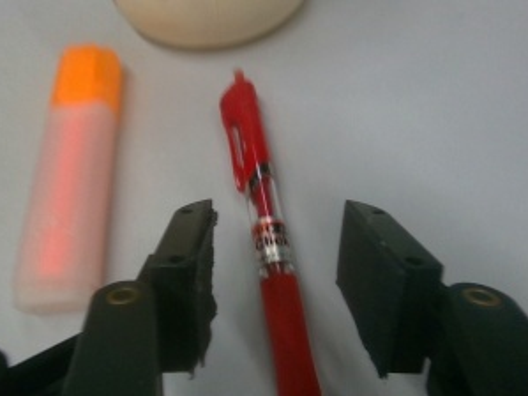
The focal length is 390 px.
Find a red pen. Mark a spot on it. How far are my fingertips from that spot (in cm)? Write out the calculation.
Where the fingertips would meet: at (269, 234), depth ≈ 11.2 cm
Red pen: at (299, 391), depth ≈ 10.2 cm
Ahead = object depth − fingertip depth = 10.2 − 11.2 = -1.0 cm
Right of the fingertips ≈ 0.7 cm
Down from the fingertips ≈ 4.2 cm
Straight-line distance = √(ahead² + right² + down²) = √((-1.0)² + 0.7² + 4.2²) = 4.4 cm
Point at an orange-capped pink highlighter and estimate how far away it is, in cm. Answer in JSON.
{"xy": [59, 278], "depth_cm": 11.8}
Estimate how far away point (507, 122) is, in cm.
15.1
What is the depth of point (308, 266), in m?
0.128
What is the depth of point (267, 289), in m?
0.118
